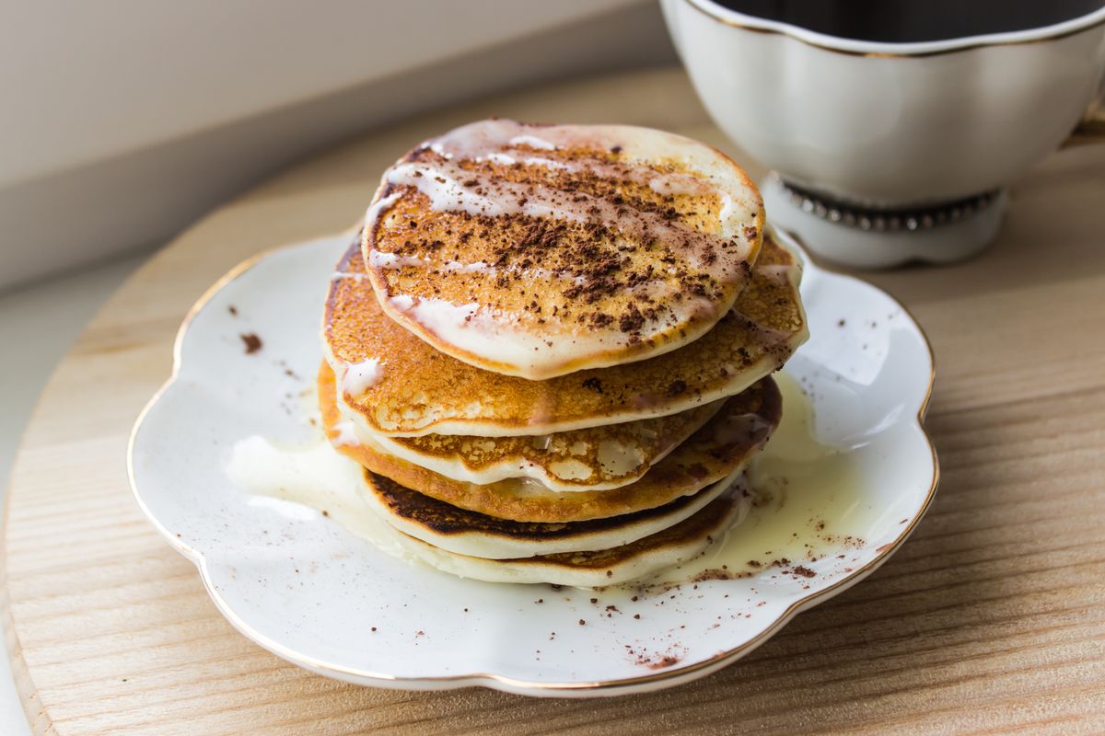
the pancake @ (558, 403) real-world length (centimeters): 10
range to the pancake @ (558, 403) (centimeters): 35
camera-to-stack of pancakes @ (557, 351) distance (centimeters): 34
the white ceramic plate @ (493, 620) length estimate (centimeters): 17
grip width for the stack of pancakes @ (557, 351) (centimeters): 10
